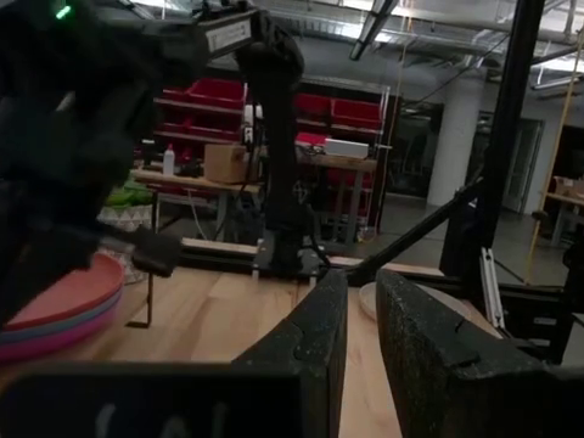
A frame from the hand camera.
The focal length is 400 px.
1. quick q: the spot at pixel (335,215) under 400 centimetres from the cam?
Yep
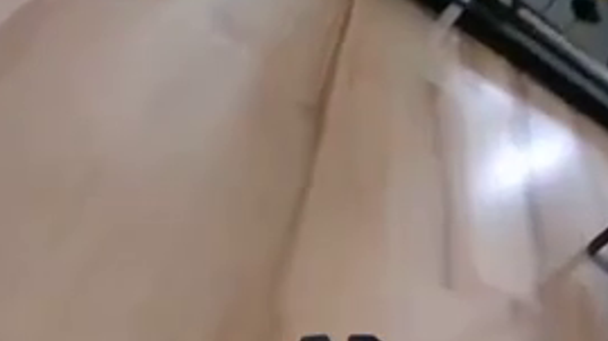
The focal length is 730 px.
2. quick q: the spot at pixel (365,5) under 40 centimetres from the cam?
Nope
